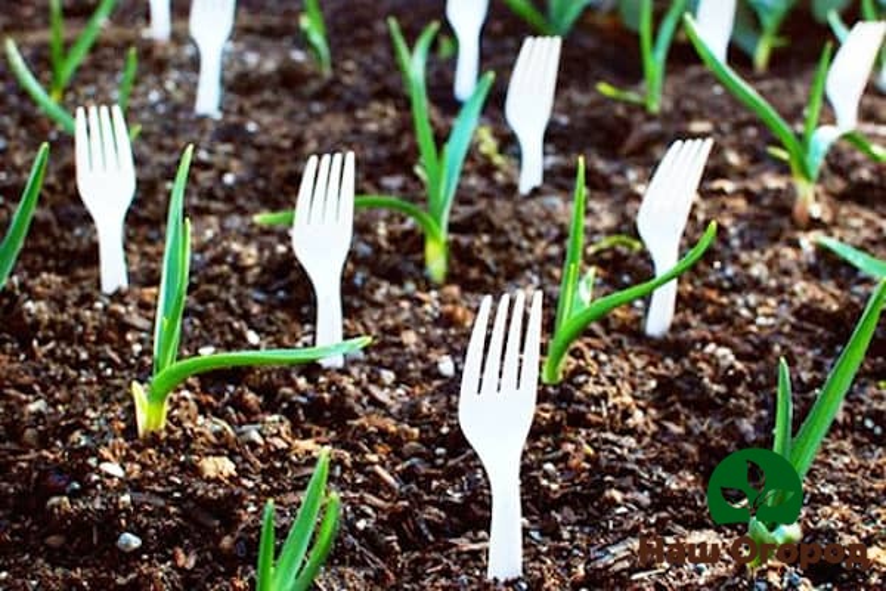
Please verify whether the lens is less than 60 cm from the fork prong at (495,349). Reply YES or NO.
NO
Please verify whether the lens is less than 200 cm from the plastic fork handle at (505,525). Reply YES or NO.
YES
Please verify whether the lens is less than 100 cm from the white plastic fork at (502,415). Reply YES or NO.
YES
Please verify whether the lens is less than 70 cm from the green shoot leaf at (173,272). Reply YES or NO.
NO
